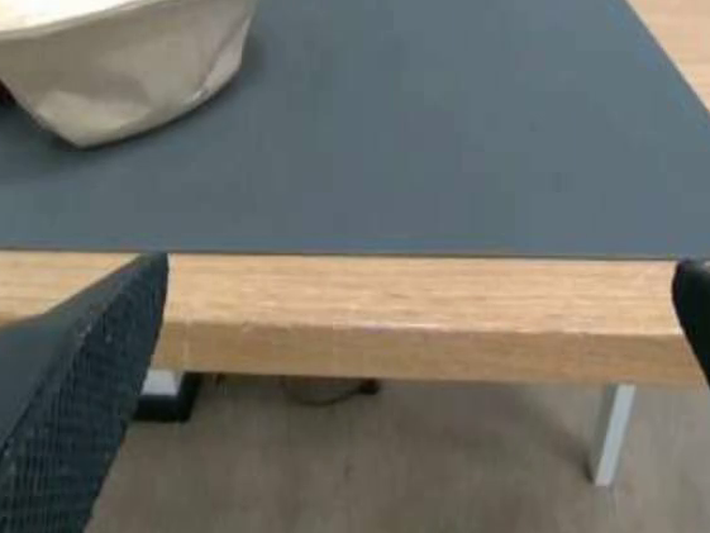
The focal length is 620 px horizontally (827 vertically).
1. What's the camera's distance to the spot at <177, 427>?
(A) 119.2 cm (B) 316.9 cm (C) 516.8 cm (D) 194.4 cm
(A) 119.2 cm
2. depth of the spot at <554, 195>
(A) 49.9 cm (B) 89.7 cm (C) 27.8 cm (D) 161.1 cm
(C) 27.8 cm
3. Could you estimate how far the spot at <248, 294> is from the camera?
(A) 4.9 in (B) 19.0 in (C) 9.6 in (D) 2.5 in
(C) 9.6 in
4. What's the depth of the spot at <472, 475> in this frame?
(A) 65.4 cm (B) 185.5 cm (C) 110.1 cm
(C) 110.1 cm
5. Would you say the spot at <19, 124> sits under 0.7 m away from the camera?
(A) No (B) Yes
(B) Yes
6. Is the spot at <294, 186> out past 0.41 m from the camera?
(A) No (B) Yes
(A) No
